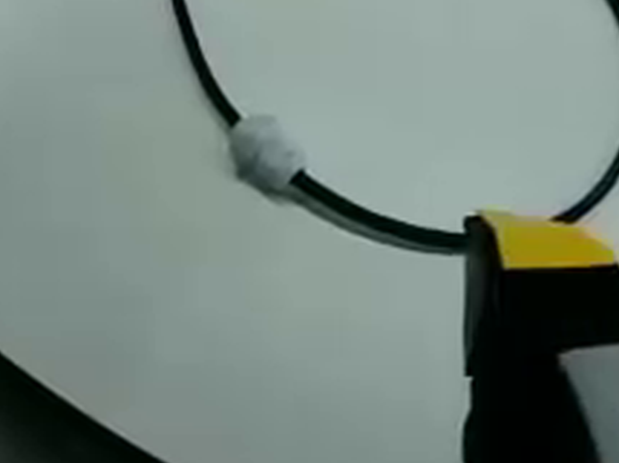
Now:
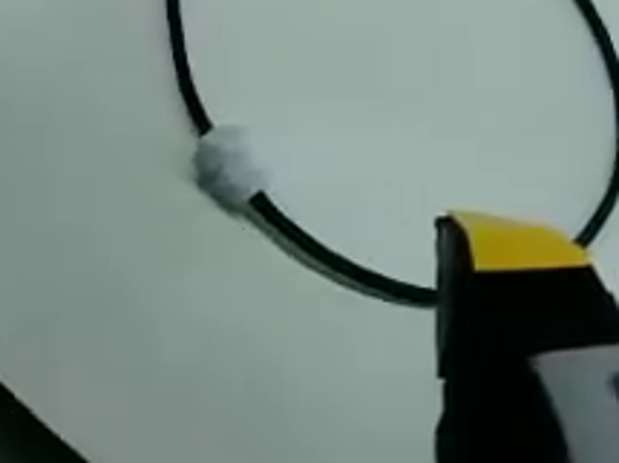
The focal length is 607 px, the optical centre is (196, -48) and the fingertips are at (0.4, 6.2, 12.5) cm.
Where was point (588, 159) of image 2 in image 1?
[610, 108]
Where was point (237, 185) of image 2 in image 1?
[276, 169]
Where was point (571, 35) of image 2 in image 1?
out of view
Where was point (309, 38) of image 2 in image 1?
[321, 23]
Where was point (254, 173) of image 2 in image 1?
[290, 155]
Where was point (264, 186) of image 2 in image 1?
[302, 164]
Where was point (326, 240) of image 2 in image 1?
[374, 209]
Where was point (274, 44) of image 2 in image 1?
[288, 33]
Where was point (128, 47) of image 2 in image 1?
[142, 57]
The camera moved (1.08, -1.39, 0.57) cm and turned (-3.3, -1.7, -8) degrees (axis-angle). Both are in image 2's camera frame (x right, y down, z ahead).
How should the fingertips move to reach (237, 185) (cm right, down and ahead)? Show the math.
In image 1: (276, 169)
Lens distortion: large, but it mostly cancels out here
Without the rotation = (276, 169) rotated by (3.3, 1.7, 8) degrees = (264, 141)
Shift in y = 141 - 185 = -44 px
Pixels from centre = 141 - (-48) = 189 px
Depth = (focal length * move down - pixels from centre * move ahead) / shift = (607 * (-1.39) - 189 * 0.57) / (-44) = (-843.73 - 107.73) / (-44) = -951.46 / (-44) = 21.6 cm
Right of the camera ≈ 1.6 cm
Down from the camera ≈ 8.8 cm
From the fingertips = (right, down, depth) - fingertips = (1.6, 8.8, 21.6) - (0.4, 6.2, 12.5) = (1.2, 2.6, 9.1) cm
Between the fingers? no
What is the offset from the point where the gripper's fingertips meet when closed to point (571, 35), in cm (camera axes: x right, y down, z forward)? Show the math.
In image 1: out of view, so can't triangulate
Depth ≈ 25.3 cm
Right of the camera ≈ 18.3 cm
Down from the camera ≈ 4.1 cm
From the fingertips = (right, down, depth) - fingertips = (18.3, 4.1, 25.3) - (0.4, 6.2, 12.5) = (17.9, -2.1, 12.8) cm
Between the fingers? no
